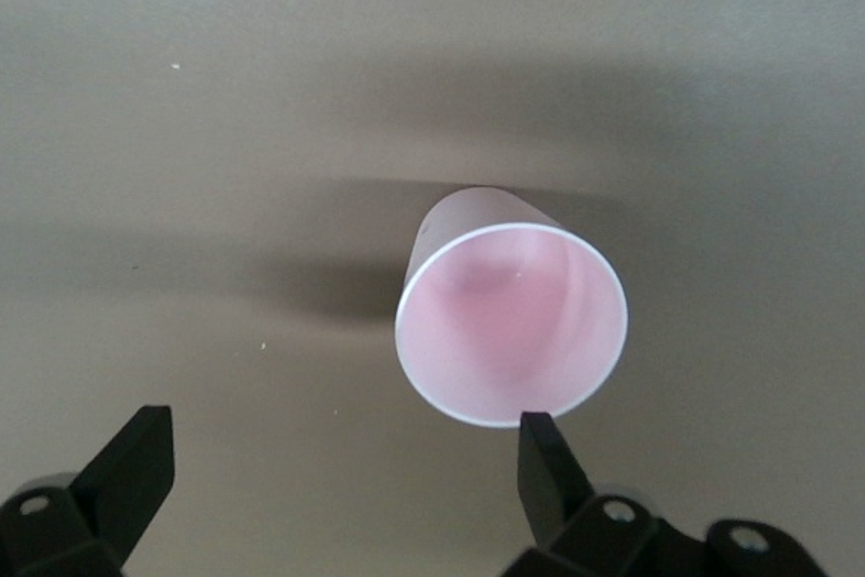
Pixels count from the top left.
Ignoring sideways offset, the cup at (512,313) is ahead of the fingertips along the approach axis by 101 mm.
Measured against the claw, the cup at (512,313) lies right.
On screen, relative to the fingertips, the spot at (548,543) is lower.
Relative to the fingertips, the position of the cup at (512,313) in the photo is higher.
